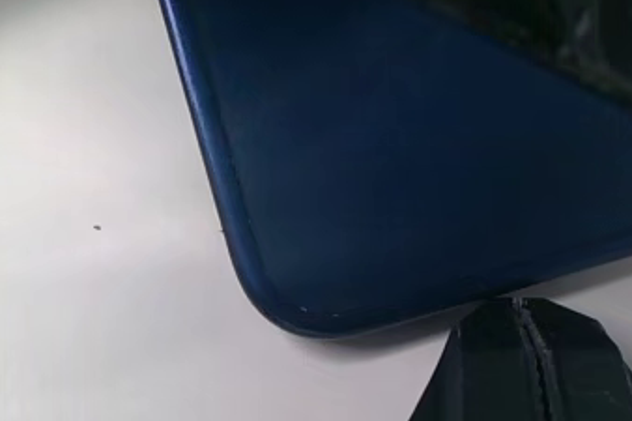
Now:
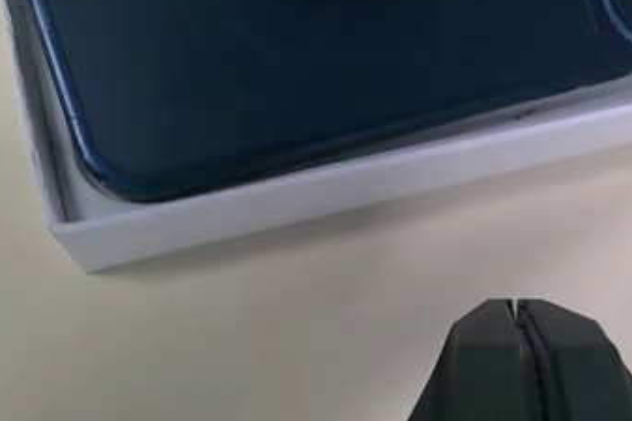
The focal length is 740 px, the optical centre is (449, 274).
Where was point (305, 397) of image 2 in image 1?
out of view
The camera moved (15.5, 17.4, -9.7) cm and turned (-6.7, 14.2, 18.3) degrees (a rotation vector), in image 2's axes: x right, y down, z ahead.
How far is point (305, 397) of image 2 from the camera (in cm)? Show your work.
In image 1: out of view, so can't triangulate
Depth ≈ 14.7 cm
